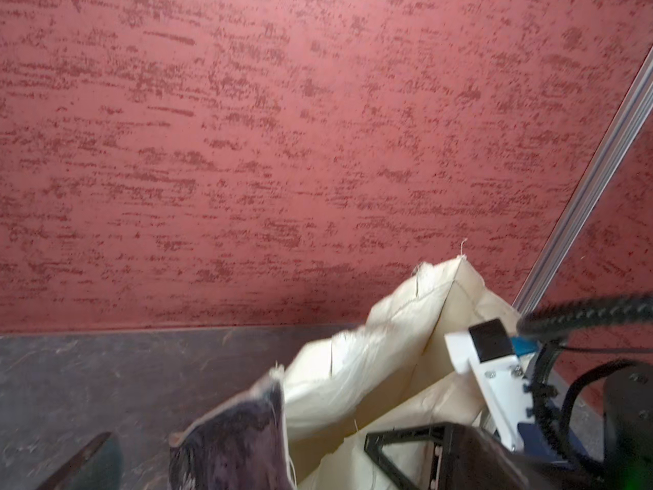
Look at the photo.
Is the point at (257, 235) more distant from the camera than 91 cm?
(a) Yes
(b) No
b
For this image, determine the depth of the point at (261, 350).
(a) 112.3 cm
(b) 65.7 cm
b
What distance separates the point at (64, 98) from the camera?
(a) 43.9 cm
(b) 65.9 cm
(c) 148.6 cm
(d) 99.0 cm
a
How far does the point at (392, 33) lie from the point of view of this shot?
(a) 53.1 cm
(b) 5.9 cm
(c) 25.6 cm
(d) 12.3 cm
a
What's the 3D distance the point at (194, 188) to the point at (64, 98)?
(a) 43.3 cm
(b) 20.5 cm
b
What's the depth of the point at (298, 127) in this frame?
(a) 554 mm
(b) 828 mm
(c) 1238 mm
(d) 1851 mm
a
